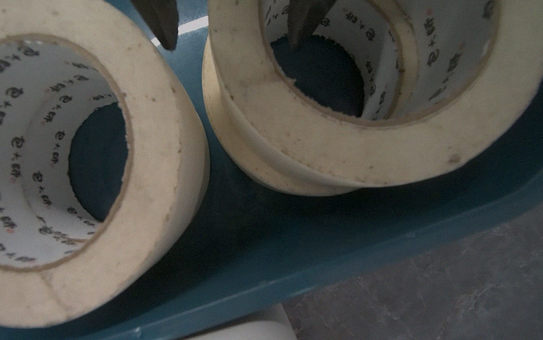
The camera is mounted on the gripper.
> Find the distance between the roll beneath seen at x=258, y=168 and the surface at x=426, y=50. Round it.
About 9 centimetres.
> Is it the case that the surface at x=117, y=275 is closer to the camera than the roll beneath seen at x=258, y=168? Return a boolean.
True
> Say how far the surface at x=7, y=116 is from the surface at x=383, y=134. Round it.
About 16 centimetres.
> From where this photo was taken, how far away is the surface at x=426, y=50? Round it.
About 12 centimetres.
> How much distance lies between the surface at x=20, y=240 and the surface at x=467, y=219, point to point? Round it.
About 17 centimetres.
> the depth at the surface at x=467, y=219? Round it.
About 9 centimetres.
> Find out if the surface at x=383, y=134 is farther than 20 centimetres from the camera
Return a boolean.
False
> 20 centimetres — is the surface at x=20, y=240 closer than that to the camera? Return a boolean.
True
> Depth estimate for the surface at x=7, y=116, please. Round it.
About 10 centimetres.
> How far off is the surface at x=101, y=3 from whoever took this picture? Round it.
About 8 centimetres.
